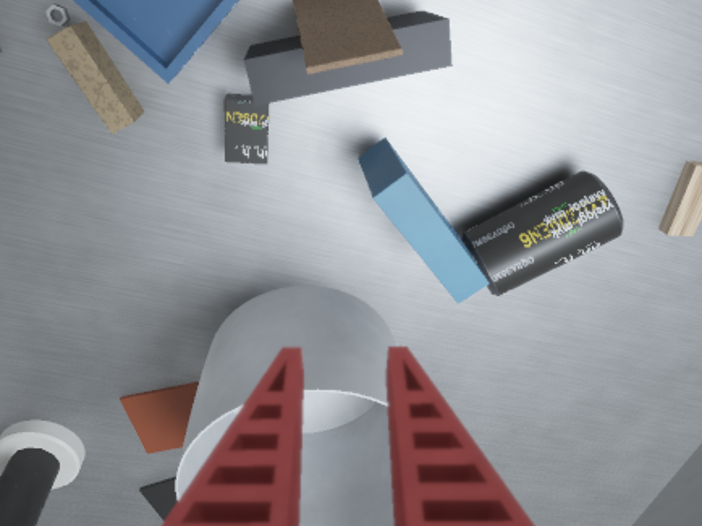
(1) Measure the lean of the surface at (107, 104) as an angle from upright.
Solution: 89 degrees
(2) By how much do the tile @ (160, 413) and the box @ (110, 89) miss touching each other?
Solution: 11in
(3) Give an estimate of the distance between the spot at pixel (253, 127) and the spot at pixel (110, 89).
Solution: 4in
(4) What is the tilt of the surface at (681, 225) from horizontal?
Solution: 1 degree
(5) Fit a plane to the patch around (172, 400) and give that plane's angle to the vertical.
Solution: 90 degrees
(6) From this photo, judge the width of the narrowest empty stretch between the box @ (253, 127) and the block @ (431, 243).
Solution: 3in
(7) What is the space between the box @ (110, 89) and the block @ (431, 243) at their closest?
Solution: 7in
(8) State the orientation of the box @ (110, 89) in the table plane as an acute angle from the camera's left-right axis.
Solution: 66 degrees
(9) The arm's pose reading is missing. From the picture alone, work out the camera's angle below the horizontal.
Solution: 60 degrees
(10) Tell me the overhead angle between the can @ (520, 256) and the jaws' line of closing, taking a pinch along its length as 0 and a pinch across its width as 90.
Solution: 29 degrees
